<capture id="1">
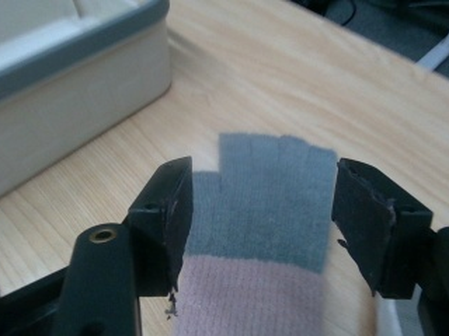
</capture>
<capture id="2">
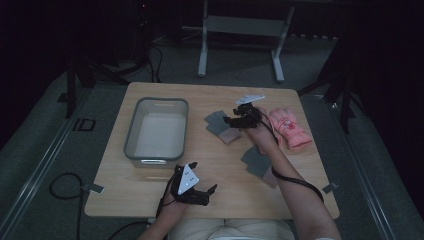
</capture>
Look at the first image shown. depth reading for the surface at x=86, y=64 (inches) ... 7.9
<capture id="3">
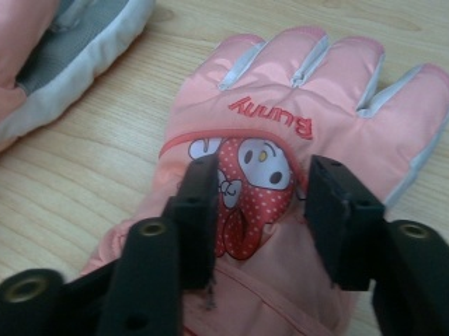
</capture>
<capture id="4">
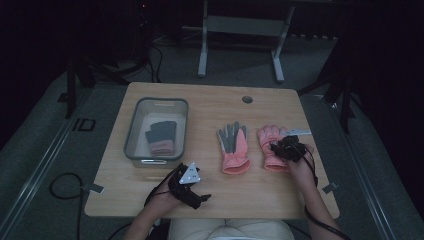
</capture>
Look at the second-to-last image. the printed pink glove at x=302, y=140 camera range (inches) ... 4.2
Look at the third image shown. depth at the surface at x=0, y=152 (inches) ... 5.8
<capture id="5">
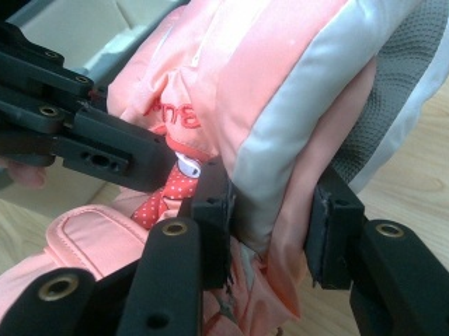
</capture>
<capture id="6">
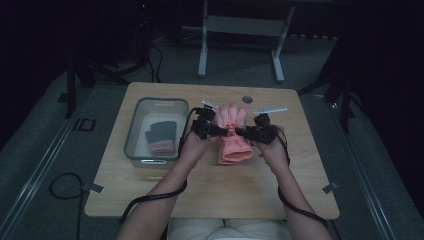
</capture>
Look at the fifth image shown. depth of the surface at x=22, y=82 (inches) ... 4.3
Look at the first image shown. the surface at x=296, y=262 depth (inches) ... 7.2
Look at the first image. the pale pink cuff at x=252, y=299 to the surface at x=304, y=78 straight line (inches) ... 8.4
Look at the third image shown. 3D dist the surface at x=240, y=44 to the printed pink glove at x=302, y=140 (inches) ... 2.8
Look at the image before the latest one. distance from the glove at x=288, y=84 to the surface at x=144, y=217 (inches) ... 2.4
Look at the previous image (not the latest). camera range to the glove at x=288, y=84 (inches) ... 2.5
